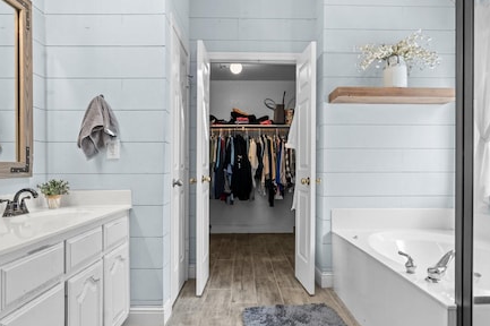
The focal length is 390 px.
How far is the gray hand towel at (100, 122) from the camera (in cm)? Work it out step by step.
Edges: (97, 95), (97, 155)
Actual size ~ 37.0 cm
Size in pixels = 155 - 95 = 60 px
Depth = focal length * actual size / size in pixels = 390 * 37.0 / 60 = 240.5 cm
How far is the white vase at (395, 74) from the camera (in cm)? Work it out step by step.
Edges: (401, 61), (401, 87)
Actual size ~ 20.9 cm
Size in pixels = 87 - 61 = 26 px
Depth = focal length * actual size / size in pixels = 390 * 20.9 / 26 = 313.5 cm
